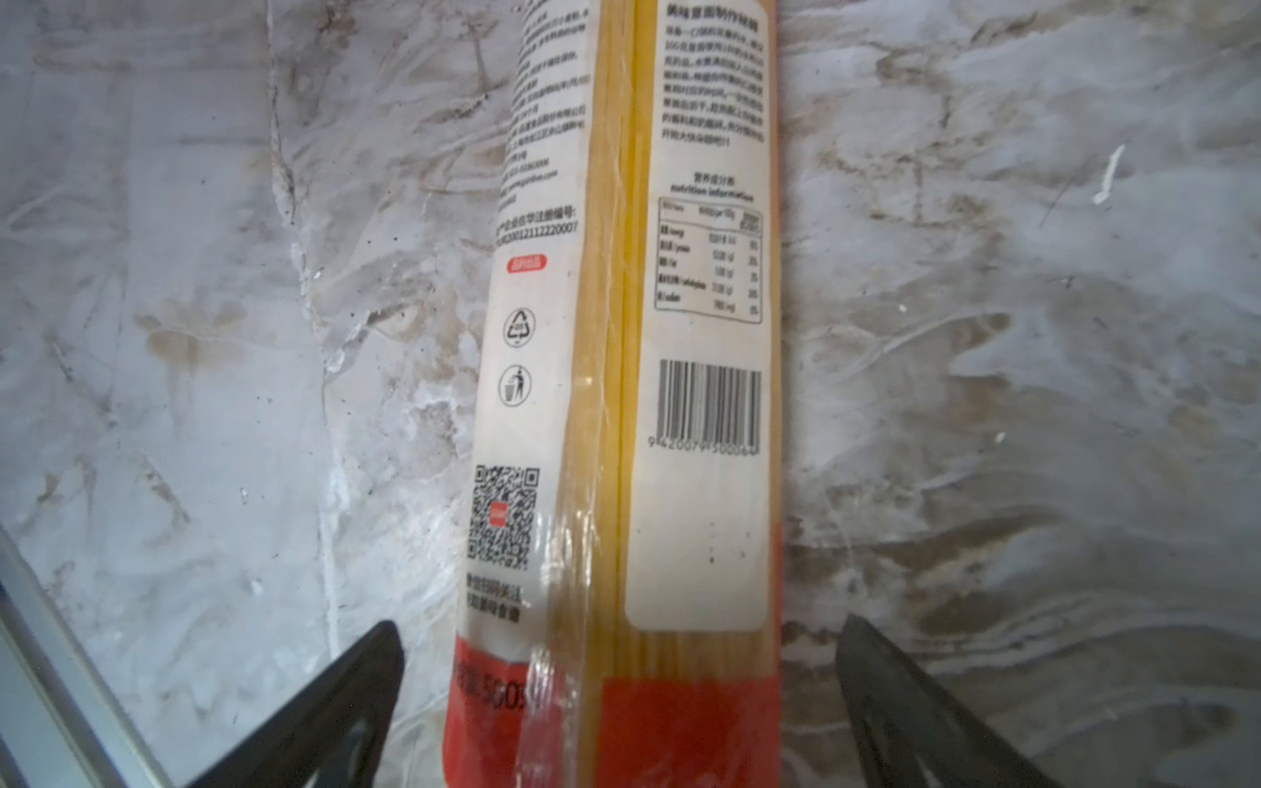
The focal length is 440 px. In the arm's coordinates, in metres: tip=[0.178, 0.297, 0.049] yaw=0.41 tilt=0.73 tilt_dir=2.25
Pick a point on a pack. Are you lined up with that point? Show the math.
Pack: pixel (628, 408)
Spot straight below the gripper: (617, 638)
Gap right in the image ≈ 0.003 m
Gap up in the image ≈ 0.048 m
Image right, in the arm's axes = (cos(yaw), sin(yaw)) = (cos(0.41), sin(0.41)) = (0.917, 0.399)
Image up, in the arm's axes = (-sin(yaw), cos(yaw)) = (-0.399, 0.917)
Move = gap right · image right + gap up · image up = 0.003 · (0.917, 0.399) + 0.048 · (-0.399, 0.917) = (-0.016, 0.045) m
New position = tip + move = (0.178, 0.297) + (-0.016, 0.045) = (0.162, 0.342) m
Distance to move = √((-0.016)² + 0.045²) = 0.048 m
Lined up (within 0.02 m)? 0.048 ≥ 0.02, so no
